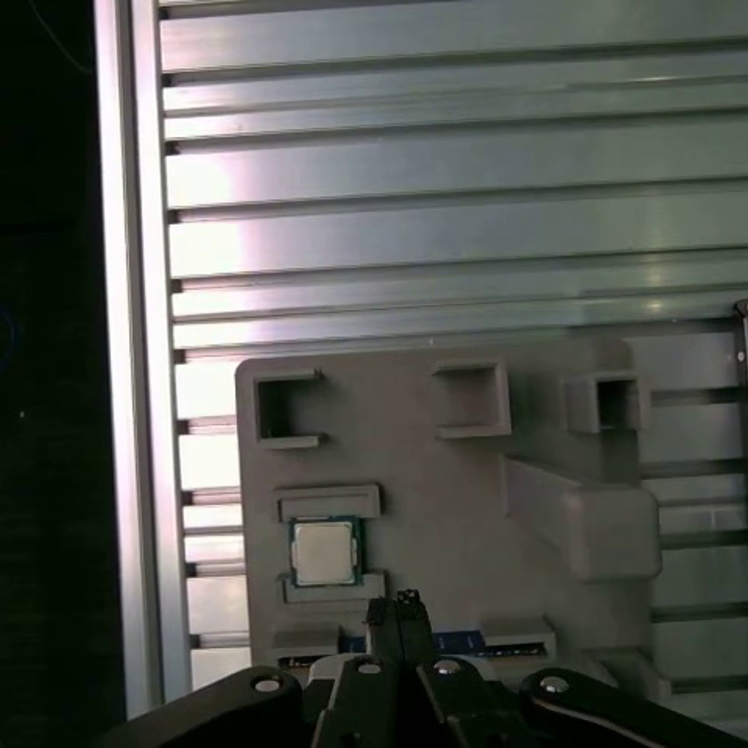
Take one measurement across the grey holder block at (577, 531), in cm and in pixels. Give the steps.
Real span ≈ 2.8 cm
Edges: (569, 568), (589, 485)
Span in pixels = √((589 − 569)² + (568 − 485)²) = 85 px
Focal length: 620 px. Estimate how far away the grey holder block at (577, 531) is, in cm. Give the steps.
Distance = focal length × real span / span in pixels = 620 × 2.8 / 85 = 20.4 cm
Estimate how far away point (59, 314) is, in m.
1.217
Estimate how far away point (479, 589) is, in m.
0.334
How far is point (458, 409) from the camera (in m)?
0.337
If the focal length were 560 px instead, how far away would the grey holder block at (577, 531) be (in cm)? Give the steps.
Distance = focal length × real span / span in pixels = 560 × 2.8 / 85 = 18.4 cm
